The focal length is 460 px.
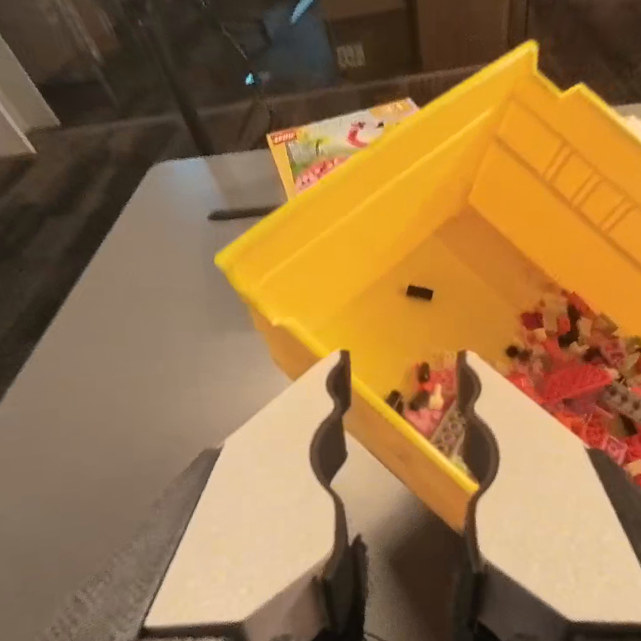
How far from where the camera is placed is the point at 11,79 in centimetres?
327.6

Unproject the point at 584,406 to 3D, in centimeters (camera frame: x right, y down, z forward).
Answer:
(16.7, 5.4, 25.8)

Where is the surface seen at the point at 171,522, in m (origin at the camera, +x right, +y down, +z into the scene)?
(-0.024, 0.035, 0.079)

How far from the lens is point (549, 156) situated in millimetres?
274

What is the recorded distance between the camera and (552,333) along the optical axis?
11.16 inches

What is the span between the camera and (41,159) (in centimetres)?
306.2

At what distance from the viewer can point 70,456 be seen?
41.9 cm

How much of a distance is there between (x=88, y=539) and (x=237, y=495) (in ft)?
1.110

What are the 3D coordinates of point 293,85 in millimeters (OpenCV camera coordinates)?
(-102, -1346, 3138)

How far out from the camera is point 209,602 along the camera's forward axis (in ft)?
0.207

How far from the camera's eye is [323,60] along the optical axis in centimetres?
332.7

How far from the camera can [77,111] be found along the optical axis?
352.2 centimetres

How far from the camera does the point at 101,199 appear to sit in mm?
2525
